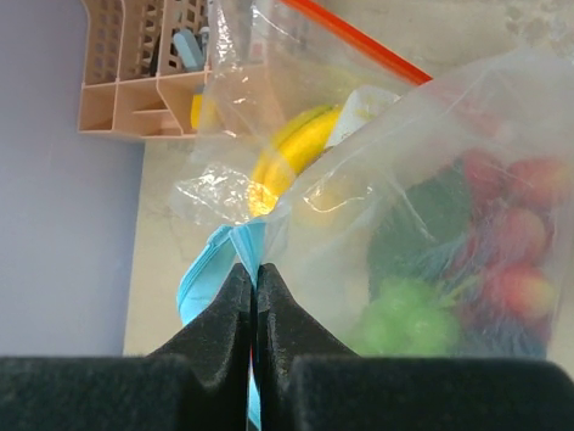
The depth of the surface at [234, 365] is 72 mm.
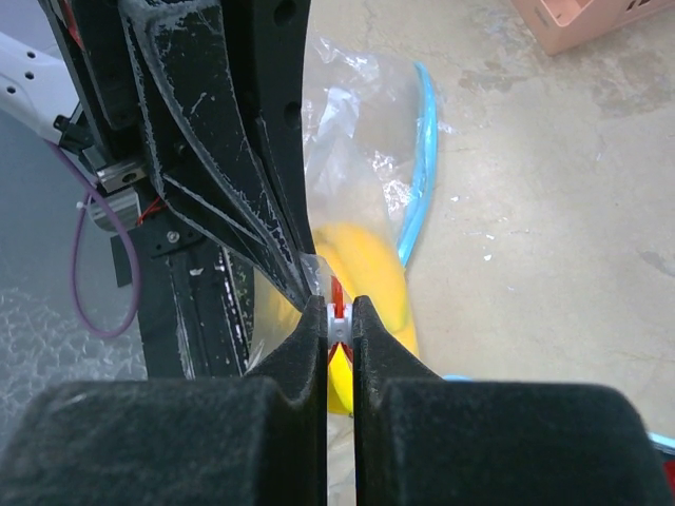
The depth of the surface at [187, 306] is 454 mm.
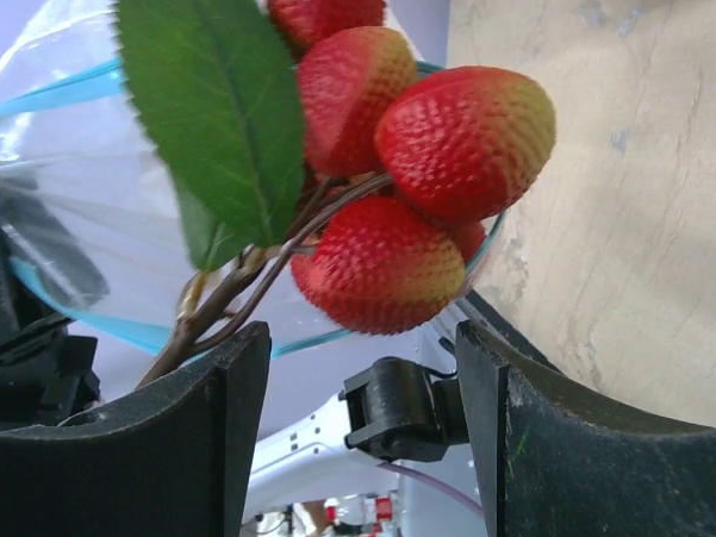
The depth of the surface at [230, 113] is 115 mm.
